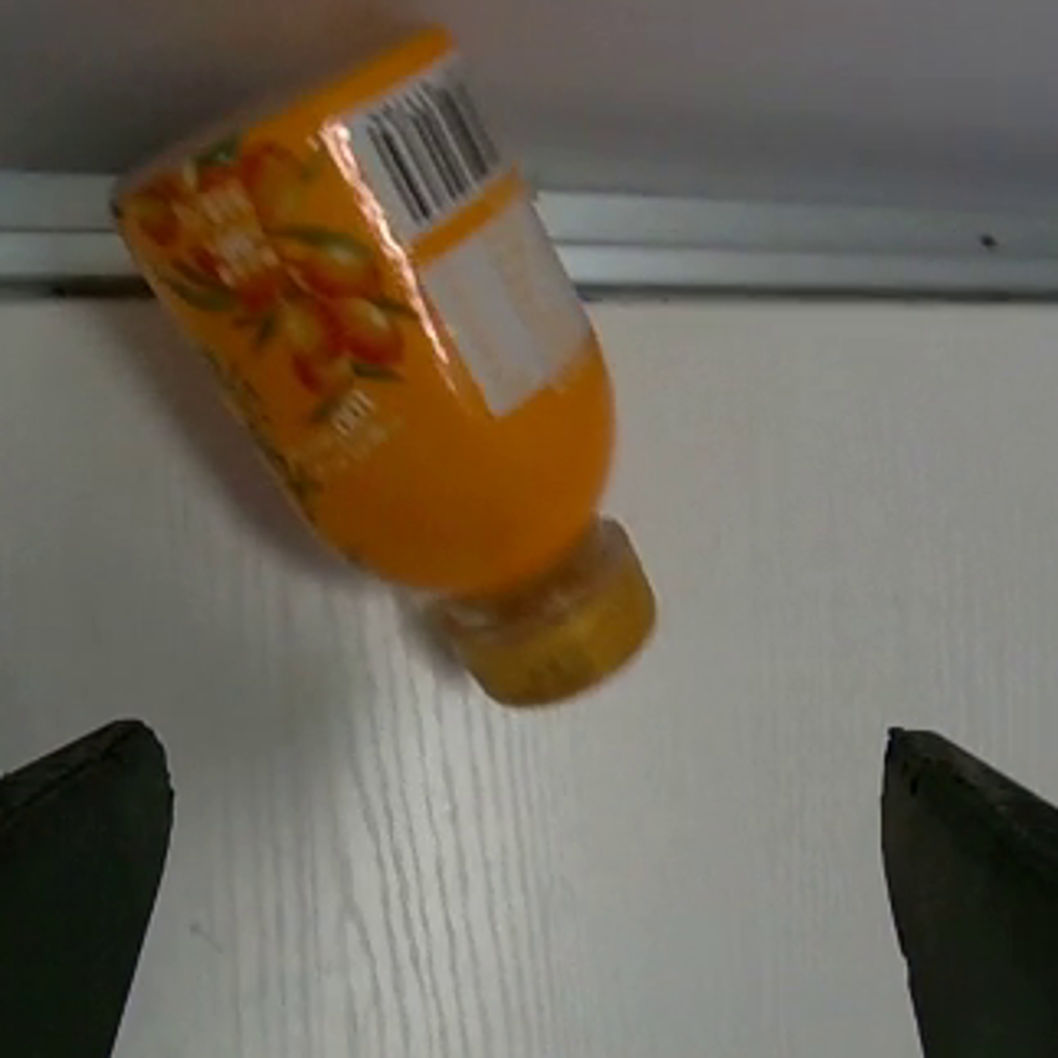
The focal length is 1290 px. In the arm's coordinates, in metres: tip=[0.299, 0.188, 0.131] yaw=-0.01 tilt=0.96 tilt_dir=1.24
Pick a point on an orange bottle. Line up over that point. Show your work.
Orange bottle: at (401, 355)
Where the gripper would land: (300, 698)
Gap right in the image: about 0.001 m
Gap up in the image: about 0.057 m
Image right, in the arm's axes = (cos(yaw), sin(yaw)) = (cos(-0.01), sin(-0.01)) = (1.000, -0.010)
Image up, in the arm's axes = (-sin(yaw), cos(yaw)) = (0.010, 1.000)
Move = gap right * image right + gap up * image up = 0.001 * (1.000, -0.010) + 0.057 * (0.010, 1.000) = (0.002, 0.057) m
New position = tip + move = (0.299, 0.188) + (0.002, 0.057) = (0.301, 0.245) m
Length of the move = sqrt(0.002^2 + 0.057^2) = 0.057 m
Already lined up (within 0.02 m)? 0.057 >= 0.02, so no
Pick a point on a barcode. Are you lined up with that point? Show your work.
Barcode: at (420, 142)
Where the gripper would land: (300, 698)
Gap right in the image: about 0.003 m
Gap up in the image: about 0.089 m
Image right, in the arm's axes = (cos(yaw), sin(yaw)) = (cos(-0.01), sin(-0.01)) = (1.000, -0.010)
Image up, in the arm's axes = (-sin(yaw), cos(yaw)) = (0.010, 1.000)
Move = gap right * image right + gap up * image up = 0.003 * (1.000, -0.010) + 0.089 * (0.010, 1.000) = (0.004, 0.089) m
New position = tip + move = (0.299, 0.188) + (0.004, 0.089) = (0.303, 0.277) m
Length of the move = sqrt(0.004^2 + 0.089^2) = 0.089 m
Lined up (within 0.02 m)? 0.089 >= 0.02, so no
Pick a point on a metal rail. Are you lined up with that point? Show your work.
Metal rail: at (1017, 257)
Where the gripper would land: (300, 698)
Gap right in the image: about 0.182 m
Gap up in the image: about 0.110 m
Image right, in the arm's axes = (cos(yaw), sin(yaw)) = (cos(-0.01), sin(-0.01)) = (1.000, -0.010)
Image up, in the arm's axes = (-sin(yaw), cos(yaw)) = (0.010, 1.000)
Move = gap right * image right + gap up * image up = 0.182 * (1.000, -0.010) + 0.110 * (0.010, 1.000) = (0.183, 0.108) m
New position = tip + move = (0.299, 0.188) + (0.183, 0.108) = (0.482, 0.296) m
Length of the move = sqrt(0.183^2 + 0.108^2) = 0.212 m
Lined up (within 0.02 m)? 0.212 >= 0.02, so no
